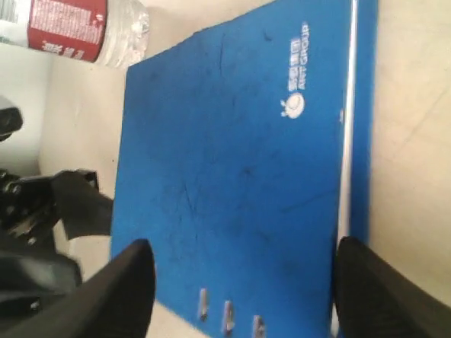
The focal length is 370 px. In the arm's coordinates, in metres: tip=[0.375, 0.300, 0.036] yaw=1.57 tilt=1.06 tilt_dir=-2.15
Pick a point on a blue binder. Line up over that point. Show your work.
Blue binder: pixel (229, 179)
Going straight down, the gripper lands at: (270, 263)
Error right in the image ≈ -0.022 m
Error up in the image ≈ 0.030 m
Image right, in the arm's axes = (cos(yaw), sin(yaw)) = (cos(1.57), sin(1.57)) = (0.001, 1.000)
Image up, in the arm's axes = (-sin(yaw), cos(yaw)) = (-1.000, 0.001)
Move = error right × image right + error up × image up = -0.022 × (0.001, 1.000) + 0.030 × (-1.000, 0.001) = (-0.030, -0.022) m
New position = tip + move = (0.375, 0.300) + (-0.030, -0.022) = (0.345, 0.278) m
Length of the move = √((-0.030)² + (-0.022)²) = 0.037 m
Lined up to begin with (within 0.02 m)? 0.037 ≥ 0.02, so no
